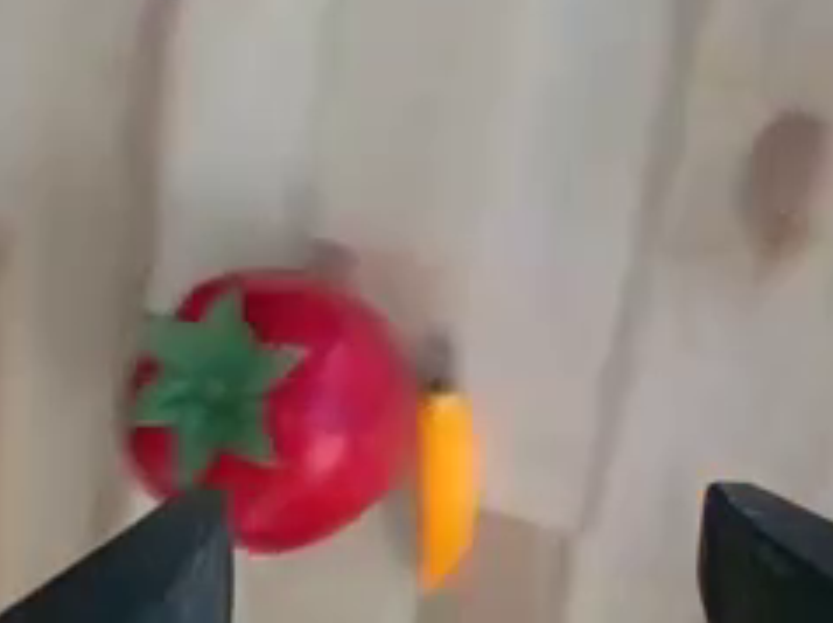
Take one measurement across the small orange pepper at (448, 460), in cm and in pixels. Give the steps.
True size ≈ 6.0 cm
Edges: (448, 355), (448, 579)
Size in pixels = 579 - 355 = 224 px
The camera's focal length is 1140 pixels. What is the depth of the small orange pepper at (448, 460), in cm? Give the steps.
Depth = focal length * true size / size in pixels = 1140 * 6.0 / 224 = 30.5 cm
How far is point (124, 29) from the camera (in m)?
0.298
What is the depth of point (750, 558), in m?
0.093
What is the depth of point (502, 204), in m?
0.284
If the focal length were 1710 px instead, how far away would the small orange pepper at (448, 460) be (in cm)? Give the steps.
Depth = focal length * true size / size in pixels = 1710 * 6.0 / 224 = 45.8 cm
